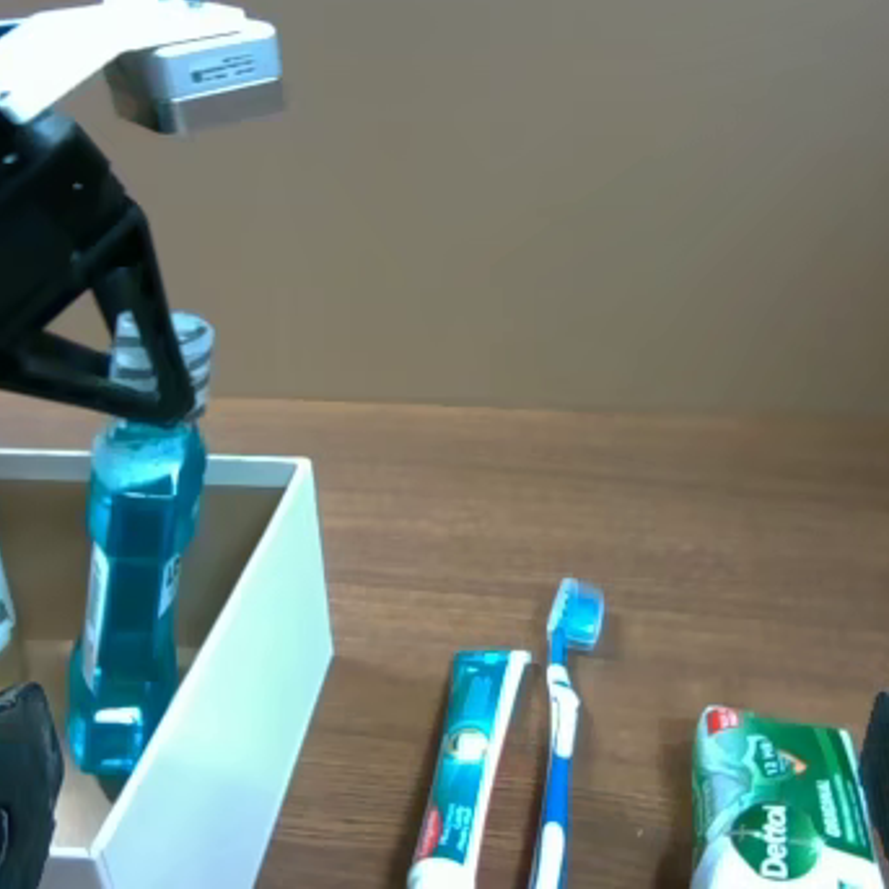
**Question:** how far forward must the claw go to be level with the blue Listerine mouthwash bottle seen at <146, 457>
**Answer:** 16.8 cm

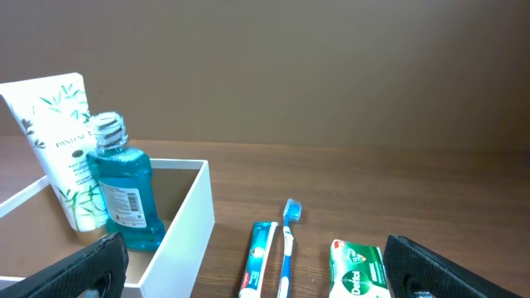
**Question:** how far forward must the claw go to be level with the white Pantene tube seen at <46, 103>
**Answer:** 19.9 cm

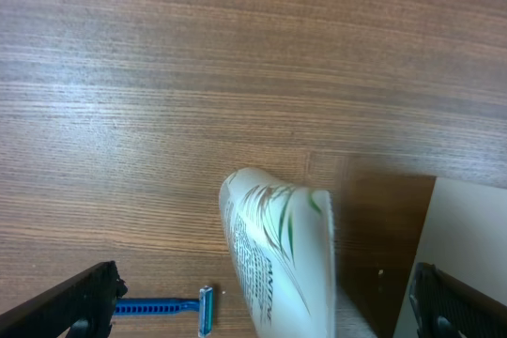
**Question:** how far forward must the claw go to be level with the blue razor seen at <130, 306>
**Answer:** 10.9 cm

